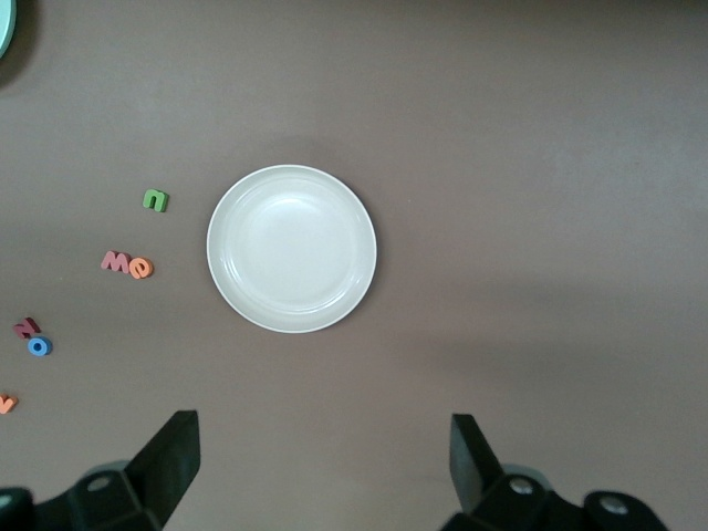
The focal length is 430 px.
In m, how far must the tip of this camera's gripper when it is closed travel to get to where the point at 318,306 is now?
0.367

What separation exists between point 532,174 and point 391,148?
16.8cm

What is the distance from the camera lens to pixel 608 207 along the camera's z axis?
50.2 centimetres

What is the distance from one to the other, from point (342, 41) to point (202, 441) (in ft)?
1.763

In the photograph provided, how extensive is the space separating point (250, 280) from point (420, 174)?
242 mm

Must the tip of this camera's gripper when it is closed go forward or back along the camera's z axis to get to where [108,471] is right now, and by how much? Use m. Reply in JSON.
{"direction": "back", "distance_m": 0.056}

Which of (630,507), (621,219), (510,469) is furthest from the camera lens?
(510,469)

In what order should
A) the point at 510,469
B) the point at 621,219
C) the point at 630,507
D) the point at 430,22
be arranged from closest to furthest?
the point at 630,507
the point at 430,22
the point at 621,219
the point at 510,469

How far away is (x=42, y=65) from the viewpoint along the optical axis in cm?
49.2

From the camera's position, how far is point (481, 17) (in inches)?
18.42

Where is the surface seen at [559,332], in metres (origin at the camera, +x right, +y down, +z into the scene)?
(0.253, 0.081, 0.532)

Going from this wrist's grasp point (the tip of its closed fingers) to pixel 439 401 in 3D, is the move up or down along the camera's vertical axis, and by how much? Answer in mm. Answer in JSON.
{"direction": "down", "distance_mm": 114}

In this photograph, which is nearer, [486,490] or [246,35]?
[486,490]

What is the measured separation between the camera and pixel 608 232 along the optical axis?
1.663ft

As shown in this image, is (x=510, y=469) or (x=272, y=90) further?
(x=510, y=469)

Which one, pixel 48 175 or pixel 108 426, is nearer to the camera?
pixel 48 175

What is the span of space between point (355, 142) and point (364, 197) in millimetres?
64

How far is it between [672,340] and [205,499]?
654 mm

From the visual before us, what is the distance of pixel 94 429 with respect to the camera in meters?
0.582

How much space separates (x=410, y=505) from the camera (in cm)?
58.6

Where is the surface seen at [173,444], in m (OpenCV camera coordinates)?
(-0.054, 0.052, 0.124)

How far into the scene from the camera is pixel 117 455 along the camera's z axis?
588 mm

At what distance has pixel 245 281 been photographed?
20.76 inches

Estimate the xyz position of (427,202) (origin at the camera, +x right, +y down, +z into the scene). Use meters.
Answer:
(0.084, -0.076, 0.508)

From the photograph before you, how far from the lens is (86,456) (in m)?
0.590

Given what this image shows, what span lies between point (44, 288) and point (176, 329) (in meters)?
0.177

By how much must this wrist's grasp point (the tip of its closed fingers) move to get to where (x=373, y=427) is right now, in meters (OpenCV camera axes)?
(0.033, 0.153, 0.402)
